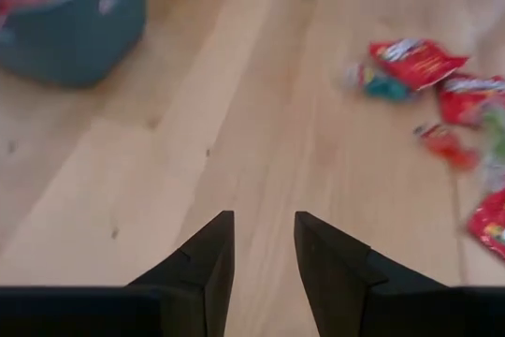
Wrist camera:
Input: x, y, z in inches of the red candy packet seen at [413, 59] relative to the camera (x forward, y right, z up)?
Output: (11.0, 6.3, 4.1)
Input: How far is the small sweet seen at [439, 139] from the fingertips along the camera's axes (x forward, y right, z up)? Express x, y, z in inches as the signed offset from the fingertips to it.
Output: (5.9, 6.3, 1.9)
